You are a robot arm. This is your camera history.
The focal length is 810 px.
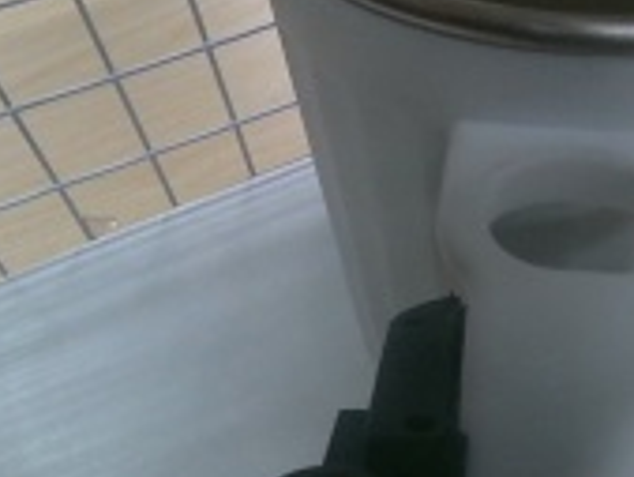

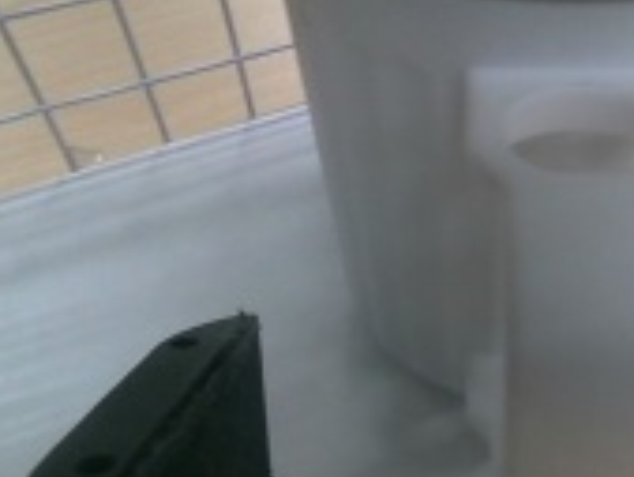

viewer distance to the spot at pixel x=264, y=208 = 218 mm
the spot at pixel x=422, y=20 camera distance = 89 mm
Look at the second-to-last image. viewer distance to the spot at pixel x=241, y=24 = 329 mm
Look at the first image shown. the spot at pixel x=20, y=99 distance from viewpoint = 322 mm
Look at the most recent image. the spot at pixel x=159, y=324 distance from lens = 197 mm
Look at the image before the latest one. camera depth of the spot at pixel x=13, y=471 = 201 mm
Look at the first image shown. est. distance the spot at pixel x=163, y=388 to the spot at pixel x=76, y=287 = 46 mm
